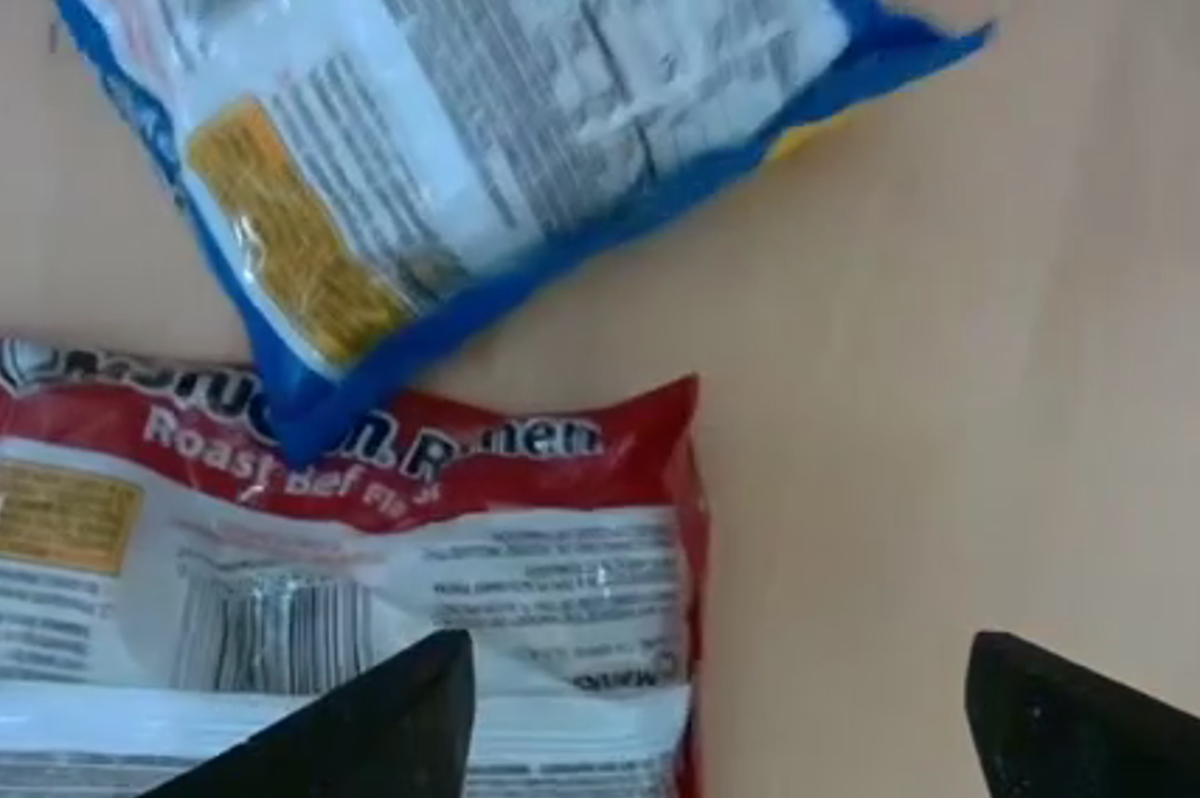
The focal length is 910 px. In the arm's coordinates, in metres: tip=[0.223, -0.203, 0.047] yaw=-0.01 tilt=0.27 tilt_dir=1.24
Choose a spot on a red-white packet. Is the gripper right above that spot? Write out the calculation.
Red-white packet: pixel (302, 667)
Where the gripper would land: (668, 593)
Gap right in the image ≈ -0.061 m
Gap up in the image ≈ -0.011 m
Image right, in the arm's axes = (cos(yaw), sin(yaw)) = (cos(-0.01), sin(-0.01)) = (1.000, -0.010)
Image up, in the arm's axes = (-sin(yaw), cos(yaw)) = (0.010, 1.000)
Move = gap right · image right + gap up · image up = -0.061 · (1.000, -0.010) + (-0.011) · (0.010, 1.000) = (-0.061, -0.010) m
New position = tip + move = (0.223, -0.203) + (-0.061, -0.010) = (0.162, -0.213) m
Distance to move = √((-0.061)² + (-0.010)²) = 0.062 m
Lined up (within 0.02 m)? 0.062 ≥ 0.02, so no
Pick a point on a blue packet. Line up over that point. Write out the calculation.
Blue packet: pixel (484, 147)
Where the gripper would land: (668, 593)
Gap right in the image ≈ -0.028 m
Gap up in the image ≈ 0.065 m
Image right, in the arm's axes = (cos(yaw), sin(yaw)) = (cos(-0.01), sin(-0.01)) = (1.000, -0.010)
Image up, in the arm's axes = (-sin(yaw), cos(yaw)) = (0.010, 1.000)
Move = gap right · image right + gap up · image up = -0.028 · (1.000, -0.010) + 0.065 · (0.010, 1.000) = (-0.027, 0.065) m
New position = tip + move = (0.223, -0.203) + (-0.027, 0.065) = (0.196, -0.138) m
Distance to move = √((-0.027)² + 0.065²) = 0.070 m
Lined up already (within 0.02 m)? 0.070 ≥ 0.02, so no
